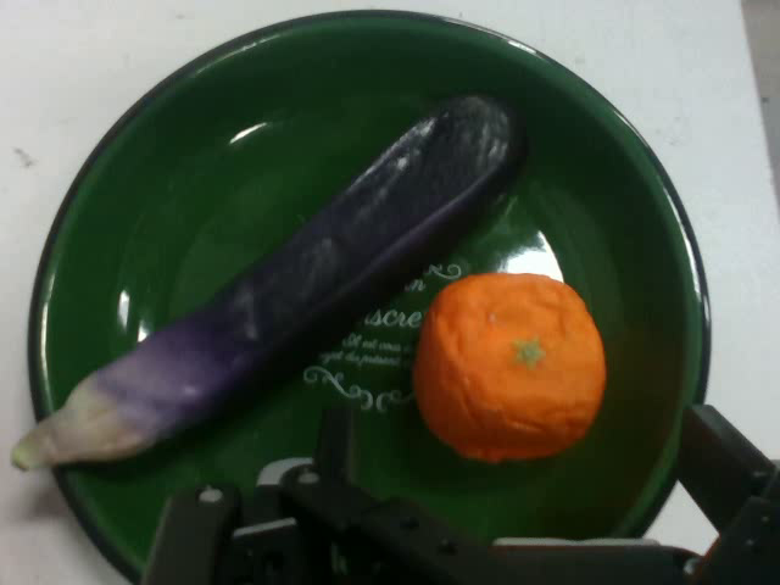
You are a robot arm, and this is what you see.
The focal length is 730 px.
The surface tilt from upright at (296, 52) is 28°.
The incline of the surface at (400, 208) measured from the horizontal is 6°.
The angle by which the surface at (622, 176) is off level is 56°.
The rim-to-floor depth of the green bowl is 1 inch.
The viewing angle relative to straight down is 16°.
